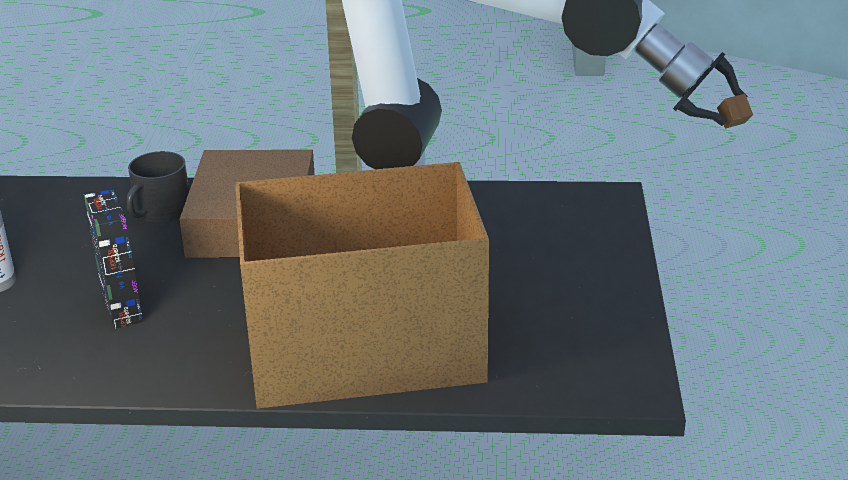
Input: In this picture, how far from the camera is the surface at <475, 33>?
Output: 14.4 ft
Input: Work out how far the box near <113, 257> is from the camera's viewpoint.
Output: 5.6 ft
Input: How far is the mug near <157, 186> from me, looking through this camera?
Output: 6.5 ft
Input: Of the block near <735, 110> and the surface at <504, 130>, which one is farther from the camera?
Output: The surface at <504, 130>
